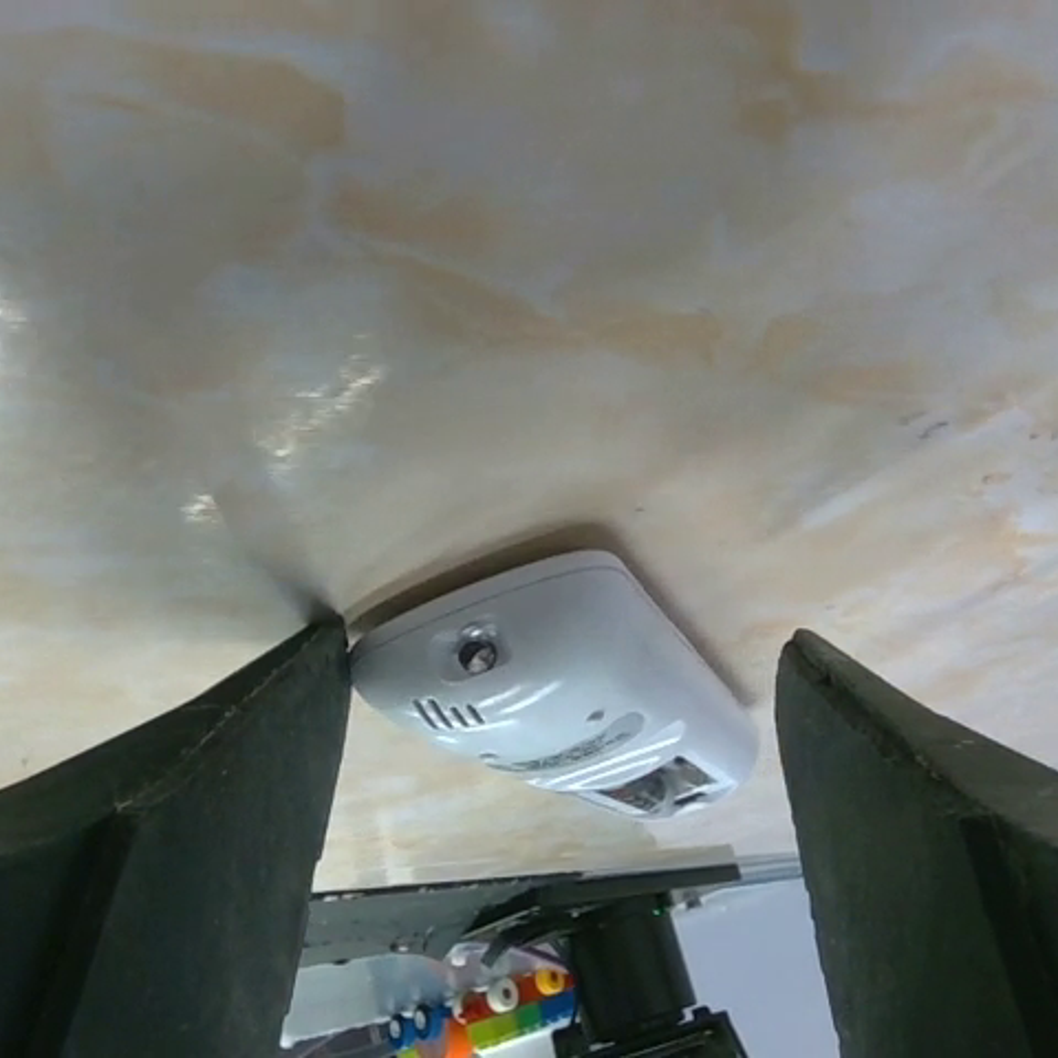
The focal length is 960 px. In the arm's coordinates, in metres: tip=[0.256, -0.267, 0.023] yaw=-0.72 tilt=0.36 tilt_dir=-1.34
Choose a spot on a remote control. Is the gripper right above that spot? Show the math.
Remote control: pixel (552, 695)
Spot straight below the gripper: (553, 653)
Error right in the image ≈ -0.002 m
Error up in the image ≈ -0.003 m
Image right, in the arm's axes = (cos(yaw), sin(yaw)) = (cos(-0.72), sin(-0.72)) = (0.752, -0.659)
Image up, in the arm's axes = (-sin(yaw), cos(yaw)) = (0.659, 0.752)
Move = error right · image right + error up · image up = -0.002 · (0.752, -0.659) + (-0.003) · (0.659, 0.752) = (-0.003, -0.001) m
New position = tip + move = (0.256, -0.267) + (-0.003, -0.001) = (0.253, -0.268) m
Length of the move = √((-0.003)² + (-0.001)²) = 0.003 m
Lined up (within 0.02 m)? 0.003 < 0.02, so yes
